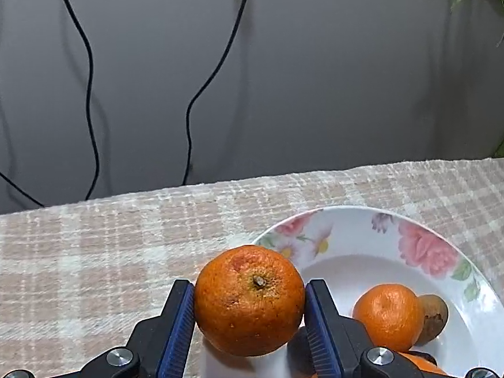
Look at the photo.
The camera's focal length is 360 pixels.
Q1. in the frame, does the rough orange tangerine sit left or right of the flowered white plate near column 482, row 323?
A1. Left.

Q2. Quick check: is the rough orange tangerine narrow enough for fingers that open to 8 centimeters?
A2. Yep.

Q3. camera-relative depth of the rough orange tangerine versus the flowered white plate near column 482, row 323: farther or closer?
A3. Closer.

